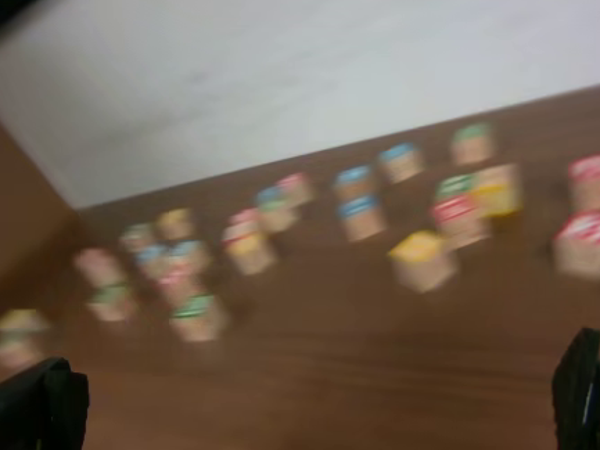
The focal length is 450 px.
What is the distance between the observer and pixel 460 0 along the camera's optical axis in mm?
511

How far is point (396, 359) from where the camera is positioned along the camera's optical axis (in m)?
0.31

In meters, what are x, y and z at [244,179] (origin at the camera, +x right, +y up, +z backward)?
(-0.091, 0.076, -0.744)

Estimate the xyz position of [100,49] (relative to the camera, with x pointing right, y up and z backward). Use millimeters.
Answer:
(-338, 298, -753)

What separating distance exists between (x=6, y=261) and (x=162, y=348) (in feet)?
2.30

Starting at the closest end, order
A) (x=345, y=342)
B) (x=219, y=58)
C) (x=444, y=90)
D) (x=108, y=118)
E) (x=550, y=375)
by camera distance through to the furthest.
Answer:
(x=550, y=375) → (x=345, y=342) → (x=444, y=90) → (x=219, y=58) → (x=108, y=118)

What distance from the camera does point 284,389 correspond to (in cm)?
33.3

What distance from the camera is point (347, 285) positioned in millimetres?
402

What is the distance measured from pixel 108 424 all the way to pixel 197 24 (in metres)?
0.54

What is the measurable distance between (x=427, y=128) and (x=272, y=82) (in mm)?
237

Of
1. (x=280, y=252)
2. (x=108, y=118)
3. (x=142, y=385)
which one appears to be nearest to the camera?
(x=142, y=385)

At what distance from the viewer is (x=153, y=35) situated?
698 mm

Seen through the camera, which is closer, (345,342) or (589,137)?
(345,342)

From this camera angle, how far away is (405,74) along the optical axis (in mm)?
586

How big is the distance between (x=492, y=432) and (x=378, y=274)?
0.560 ft

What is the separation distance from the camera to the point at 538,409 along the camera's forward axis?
0.24 metres

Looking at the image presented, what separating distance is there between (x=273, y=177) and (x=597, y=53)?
1.435 ft

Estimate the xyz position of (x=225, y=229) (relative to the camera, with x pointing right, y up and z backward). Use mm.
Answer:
(-102, -6, -612)

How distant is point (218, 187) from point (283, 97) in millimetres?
193

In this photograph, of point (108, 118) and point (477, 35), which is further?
point (108, 118)

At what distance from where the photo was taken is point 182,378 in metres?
0.39

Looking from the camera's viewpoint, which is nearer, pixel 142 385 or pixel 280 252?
pixel 142 385

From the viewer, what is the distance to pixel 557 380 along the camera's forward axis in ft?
0.31
